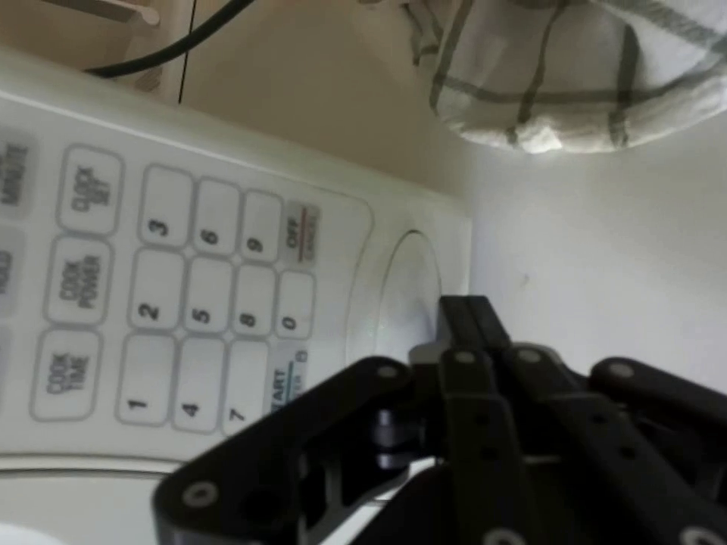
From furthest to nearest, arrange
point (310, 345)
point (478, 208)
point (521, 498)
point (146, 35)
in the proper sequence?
point (146, 35), point (478, 208), point (310, 345), point (521, 498)

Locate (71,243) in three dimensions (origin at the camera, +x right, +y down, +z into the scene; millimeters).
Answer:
(-60, -6, 114)

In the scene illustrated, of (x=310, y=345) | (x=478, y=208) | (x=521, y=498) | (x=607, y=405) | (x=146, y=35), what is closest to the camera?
(x=521, y=498)

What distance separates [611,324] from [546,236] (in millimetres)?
39

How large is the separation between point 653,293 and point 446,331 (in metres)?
0.07

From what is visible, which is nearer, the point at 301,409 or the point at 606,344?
the point at 301,409

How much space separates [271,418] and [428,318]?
0.09m

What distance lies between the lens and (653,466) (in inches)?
3.31

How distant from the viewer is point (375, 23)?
0.29m

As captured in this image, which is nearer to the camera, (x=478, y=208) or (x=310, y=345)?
(x=310, y=345)

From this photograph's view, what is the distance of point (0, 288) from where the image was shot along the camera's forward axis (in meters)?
0.11

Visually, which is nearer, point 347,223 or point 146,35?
point 347,223

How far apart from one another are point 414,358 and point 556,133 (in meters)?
0.09

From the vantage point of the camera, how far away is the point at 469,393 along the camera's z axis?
10.7 centimetres

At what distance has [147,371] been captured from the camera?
0.403 feet

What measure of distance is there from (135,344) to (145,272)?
0.63 inches

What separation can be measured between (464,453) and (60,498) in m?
0.08

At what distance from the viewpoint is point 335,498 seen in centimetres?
10.9

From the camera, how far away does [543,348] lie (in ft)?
0.43

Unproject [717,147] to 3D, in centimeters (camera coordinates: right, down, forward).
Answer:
(9.9, -3.5, 15.7)

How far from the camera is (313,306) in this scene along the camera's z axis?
0.500 ft

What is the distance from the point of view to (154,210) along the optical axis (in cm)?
12.5

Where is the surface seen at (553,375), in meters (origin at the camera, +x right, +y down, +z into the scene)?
(0.041, 0.022, 0.120)
